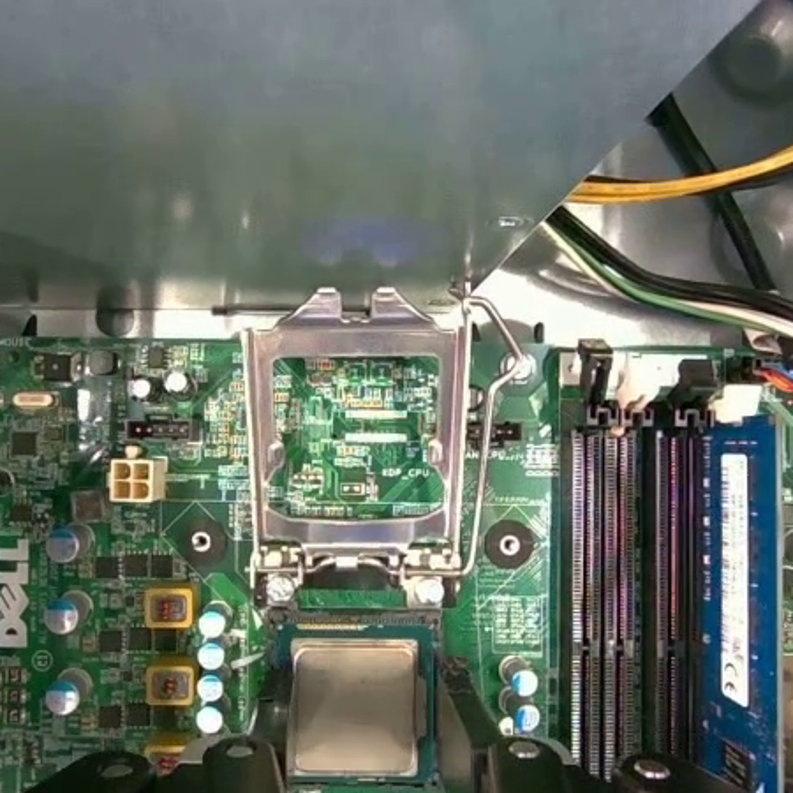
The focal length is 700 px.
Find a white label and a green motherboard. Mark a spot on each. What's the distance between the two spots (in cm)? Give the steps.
White label: pixel (735, 464), depth ≈ 15.1 cm
Green motherboard: pixel (66, 406), depth ≈ 17.1 cm
Difference across the image ≈ 15.5 cm
Depth difference = 17.1 - 15.1 = 2.0 cm
Straight-line distance = √(difference across the image² + depth difference²) = √(15.5² + 2.0²) = 15.6 cm
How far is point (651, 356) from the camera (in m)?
0.157
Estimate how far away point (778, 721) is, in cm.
13.7
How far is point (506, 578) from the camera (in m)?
0.171
